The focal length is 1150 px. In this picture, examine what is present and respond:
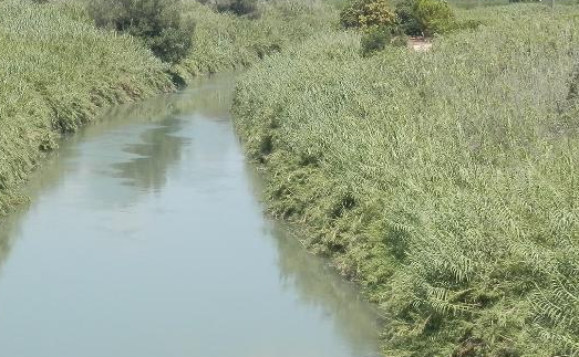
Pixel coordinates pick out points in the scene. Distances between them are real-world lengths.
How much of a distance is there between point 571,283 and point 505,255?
4.97ft

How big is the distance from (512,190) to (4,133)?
11512 mm

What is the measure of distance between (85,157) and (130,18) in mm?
16634

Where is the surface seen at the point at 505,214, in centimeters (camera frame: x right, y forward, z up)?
(207, 1144, -35)

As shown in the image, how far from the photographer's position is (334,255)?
1625cm

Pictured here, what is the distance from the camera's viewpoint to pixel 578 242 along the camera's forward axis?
394 inches

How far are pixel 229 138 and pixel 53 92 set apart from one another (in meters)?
4.91

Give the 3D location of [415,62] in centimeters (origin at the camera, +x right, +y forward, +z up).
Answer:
(241, 2267, 225)

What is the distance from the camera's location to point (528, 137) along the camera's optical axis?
1574 centimetres

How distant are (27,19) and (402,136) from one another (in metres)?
25.0

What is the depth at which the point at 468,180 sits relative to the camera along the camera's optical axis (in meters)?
13.6

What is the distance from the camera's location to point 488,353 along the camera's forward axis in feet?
35.5

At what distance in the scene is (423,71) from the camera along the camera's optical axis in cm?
2156

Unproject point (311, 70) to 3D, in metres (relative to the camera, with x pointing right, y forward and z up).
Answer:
(0.49, 26.65, 2.49)

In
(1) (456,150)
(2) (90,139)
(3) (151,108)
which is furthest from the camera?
(3) (151,108)

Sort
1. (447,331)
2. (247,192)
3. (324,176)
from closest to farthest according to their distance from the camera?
(447,331)
(324,176)
(247,192)

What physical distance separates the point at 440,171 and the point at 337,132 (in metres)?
4.91

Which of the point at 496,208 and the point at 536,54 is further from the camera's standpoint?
the point at 536,54

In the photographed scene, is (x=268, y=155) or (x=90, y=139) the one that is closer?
(x=268, y=155)

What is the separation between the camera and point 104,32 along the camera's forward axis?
39.4 metres

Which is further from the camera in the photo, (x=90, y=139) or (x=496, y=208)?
(x=90, y=139)

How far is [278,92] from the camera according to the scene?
25.9 meters

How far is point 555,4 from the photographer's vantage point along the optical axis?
226 feet
